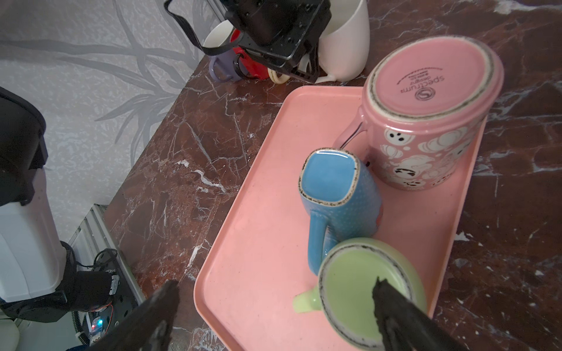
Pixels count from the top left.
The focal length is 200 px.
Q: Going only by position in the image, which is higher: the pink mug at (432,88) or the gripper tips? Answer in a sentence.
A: The pink mug at (432,88) is higher in the image.
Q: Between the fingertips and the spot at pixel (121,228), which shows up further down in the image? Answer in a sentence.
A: In the image, the fingertips appear further down.
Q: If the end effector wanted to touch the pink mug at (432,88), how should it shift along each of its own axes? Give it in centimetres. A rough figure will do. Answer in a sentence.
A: Measured from the fingertips in the end effector's frame, the pink mug at (432,88) lies 12 cm right, 8 cm up and 10 cm forward.
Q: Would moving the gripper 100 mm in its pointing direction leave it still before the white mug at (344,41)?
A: Yes.
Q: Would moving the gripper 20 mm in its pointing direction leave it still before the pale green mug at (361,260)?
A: Yes.
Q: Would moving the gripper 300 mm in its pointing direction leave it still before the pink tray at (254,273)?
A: No.
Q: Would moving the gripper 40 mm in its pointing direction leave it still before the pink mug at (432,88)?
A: Yes.
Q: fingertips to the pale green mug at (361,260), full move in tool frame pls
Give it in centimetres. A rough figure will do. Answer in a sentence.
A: Measured from the fingertips in the gripper's own frame, the pale green mug at (361,260) lies 6 cm right, 2 cm down and 3 cm forward.
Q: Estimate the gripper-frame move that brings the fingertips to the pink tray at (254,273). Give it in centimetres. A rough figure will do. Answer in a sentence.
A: The TCP reaches the pink tray at (254,273) after a tool-frame translation of 2 cm left, 15 cm down and 13 cm forward.
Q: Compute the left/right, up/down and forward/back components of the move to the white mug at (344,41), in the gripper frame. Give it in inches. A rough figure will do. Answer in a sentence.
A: In the end effector's own frame, reaching the white mug at (344,41) takes a move of 4 in right, 5 in up and 10 in forward.
